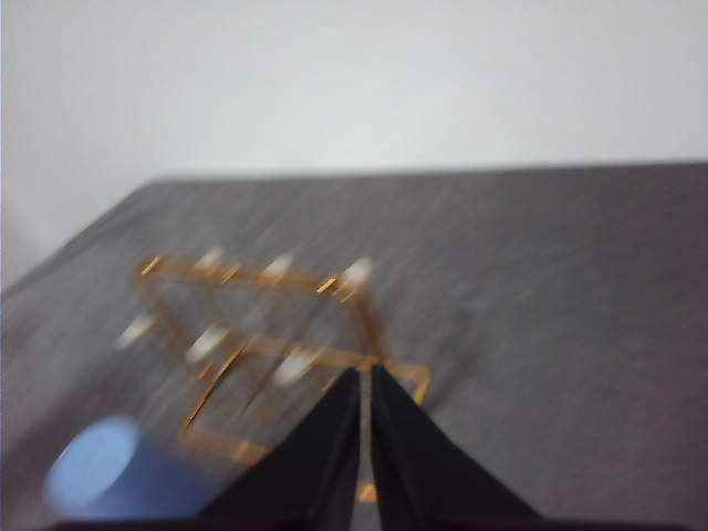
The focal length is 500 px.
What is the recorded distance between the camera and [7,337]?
719 millimetres

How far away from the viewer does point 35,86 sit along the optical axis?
102.1 centimetres

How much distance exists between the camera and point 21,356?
2.212 feet

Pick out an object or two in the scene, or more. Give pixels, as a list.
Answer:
- cupholder [397, 377]

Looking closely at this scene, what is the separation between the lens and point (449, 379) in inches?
18.42

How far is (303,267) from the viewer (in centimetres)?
67.4

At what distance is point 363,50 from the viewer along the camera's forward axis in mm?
714

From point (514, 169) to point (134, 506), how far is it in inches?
24.76

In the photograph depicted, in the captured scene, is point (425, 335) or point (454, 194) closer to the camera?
point (425, 335)

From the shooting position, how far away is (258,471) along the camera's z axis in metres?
0.078

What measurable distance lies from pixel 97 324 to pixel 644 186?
74.0 centimetres

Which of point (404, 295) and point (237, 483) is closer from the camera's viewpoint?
point (237, 483)

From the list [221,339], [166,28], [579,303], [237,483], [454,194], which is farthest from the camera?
[166,28]

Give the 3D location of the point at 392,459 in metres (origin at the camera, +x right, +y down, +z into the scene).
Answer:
(0.005, 0.035, 0.090)

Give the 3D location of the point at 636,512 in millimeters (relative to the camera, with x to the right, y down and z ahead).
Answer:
(188, 171, 342)

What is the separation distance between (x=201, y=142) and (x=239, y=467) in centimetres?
68.7

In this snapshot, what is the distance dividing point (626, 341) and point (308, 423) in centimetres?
44.0

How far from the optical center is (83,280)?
0.800 meters
